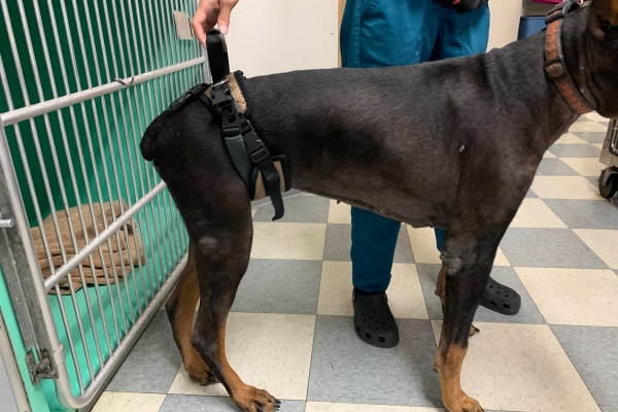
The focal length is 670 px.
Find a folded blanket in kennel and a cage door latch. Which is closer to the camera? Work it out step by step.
Folded blanket in kennel: pixel (81, 235), depth ~ 179.6 cm
Cage door latch: pixel (40, 365), depth ~ 132.0 cm
Depths: 132.0 < 179.6
Closer: cage door latch
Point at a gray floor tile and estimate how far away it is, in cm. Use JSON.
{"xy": [373, 366], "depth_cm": 158.8}
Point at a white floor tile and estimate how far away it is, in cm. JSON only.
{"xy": [264, 355], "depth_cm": 163.4}
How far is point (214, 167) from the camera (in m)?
1.287
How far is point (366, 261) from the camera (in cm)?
172.8
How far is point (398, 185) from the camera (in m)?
1.338
